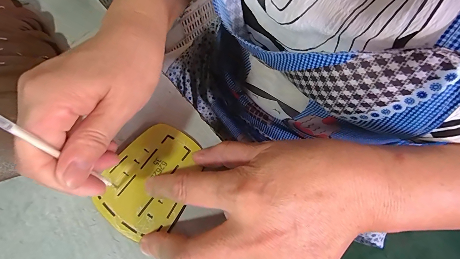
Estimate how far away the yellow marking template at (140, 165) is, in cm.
19.5
